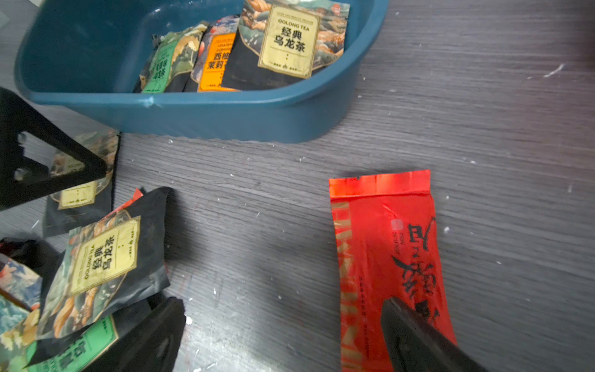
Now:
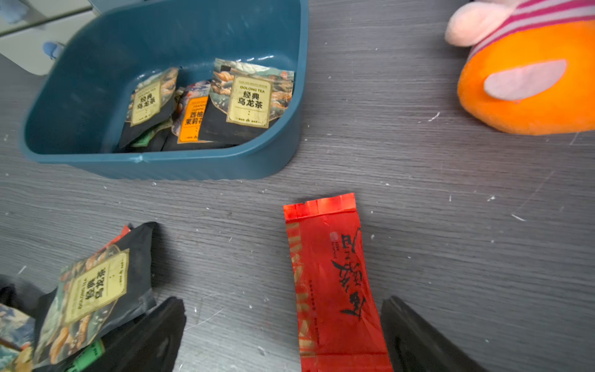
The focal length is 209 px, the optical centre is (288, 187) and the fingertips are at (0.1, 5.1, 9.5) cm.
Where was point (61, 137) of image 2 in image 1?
[64, 77]
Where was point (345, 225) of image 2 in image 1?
[414, 212]
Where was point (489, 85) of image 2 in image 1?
out of view
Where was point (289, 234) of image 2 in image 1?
[336, 216]
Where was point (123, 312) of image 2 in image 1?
[132, 290]
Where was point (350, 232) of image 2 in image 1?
[421, 222]
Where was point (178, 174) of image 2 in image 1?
[197, 130]
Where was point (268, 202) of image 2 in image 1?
[307, 174]
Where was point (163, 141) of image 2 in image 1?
[181, 88]
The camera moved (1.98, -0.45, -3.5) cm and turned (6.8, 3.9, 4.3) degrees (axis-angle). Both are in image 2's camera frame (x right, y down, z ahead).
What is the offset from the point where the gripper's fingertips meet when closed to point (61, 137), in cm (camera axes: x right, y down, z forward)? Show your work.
Same point in image 1: (64, 77)
Lens distortion: small
Without the rotation = (64, 77) rotated by (-6.8, -3.9, -4.3) degrees = (37, 117)
Parallax in x = 37 − 61 = -24 px
Pixels from centre = 37 − 288 = -251 px
Depth = (focal length × move right − pixels from centre × move ahead) ÷ parallax = (209 × 1.98 − (-251) × (-3.5)) ÷ (-24) = (413.82 − 878.5) ÷ (-24) = -464.68 ÷ (-24) = 19.4 cm
Right of the camera ≈ -21.1 cm
Down from the camera ≈ -4.3 cm
Offset = (right, down, depth) − fingertips = (-21.1, -4.3, 19.4) − (0.1, 5.1, 9.5) = (-21.2, -9.4, 9.9) cm
Would the fingertips close on that exact spot? no
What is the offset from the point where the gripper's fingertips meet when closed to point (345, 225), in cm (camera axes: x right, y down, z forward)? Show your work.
Same point in image 1: (414, 212)
Lens distortion: small
Without the rotation = (414, 212) rotated by (-6.8, -3.9, -4.3) degrees = (400, 227)
Parallax in x = 400 − 345 = 55 px
Pixels from centre = 400 − 288 = 112 px
Depth = (focal length × move right − pixels from centre × move ahead) ÷ parallax = (209 × 1.98 − 112 × (-3.5)) ÷ 55 = (413.82 − (-392)) ÷ 55 = 805.82 ÷ 55 = 14.7 cm
Right of the camera ≈ 4.0 cm
Down from the camera ≈ 2.5 cm
Offset = (right, down, depth) − fingertips = (4.0, 2.5, 14.7) − (0.1, 5.1, 9.5) = (3.9, -2.6, 5.2) cm
Would the fingertips close on that exact spot? no
